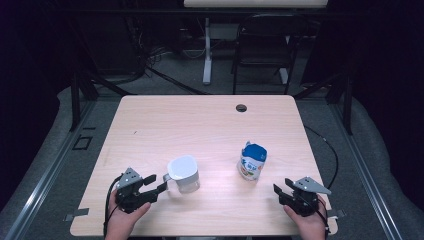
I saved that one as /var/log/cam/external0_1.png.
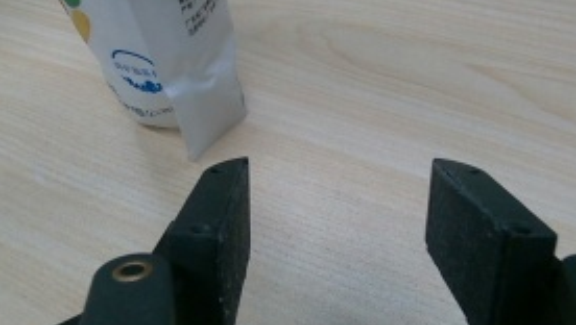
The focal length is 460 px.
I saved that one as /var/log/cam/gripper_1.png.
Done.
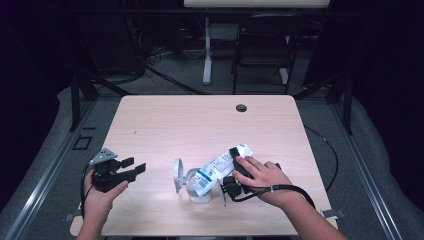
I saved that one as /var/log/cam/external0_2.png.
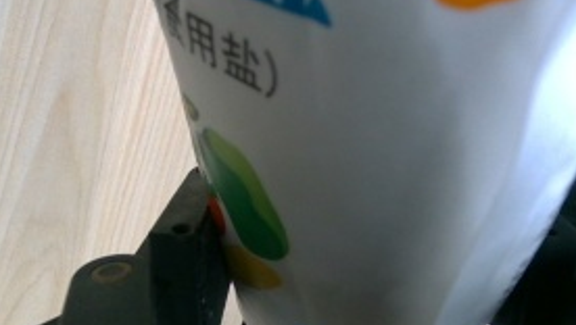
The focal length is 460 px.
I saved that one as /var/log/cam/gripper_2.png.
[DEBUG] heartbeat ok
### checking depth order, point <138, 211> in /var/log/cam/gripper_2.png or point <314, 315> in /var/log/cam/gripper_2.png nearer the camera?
point <314, 315> in /var/log/cam/gripper_2.png

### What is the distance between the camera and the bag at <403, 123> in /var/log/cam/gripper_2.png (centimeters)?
4.9

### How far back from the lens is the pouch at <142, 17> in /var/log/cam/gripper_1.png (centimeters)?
12.2

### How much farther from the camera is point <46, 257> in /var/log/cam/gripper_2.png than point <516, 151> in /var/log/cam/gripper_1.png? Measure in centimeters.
4.9

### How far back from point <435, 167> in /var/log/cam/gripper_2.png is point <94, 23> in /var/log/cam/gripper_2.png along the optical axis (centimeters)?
14.3

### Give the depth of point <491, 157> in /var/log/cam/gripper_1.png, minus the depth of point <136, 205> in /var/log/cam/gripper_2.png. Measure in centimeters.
-10.2

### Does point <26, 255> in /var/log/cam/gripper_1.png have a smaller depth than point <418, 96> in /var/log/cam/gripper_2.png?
No

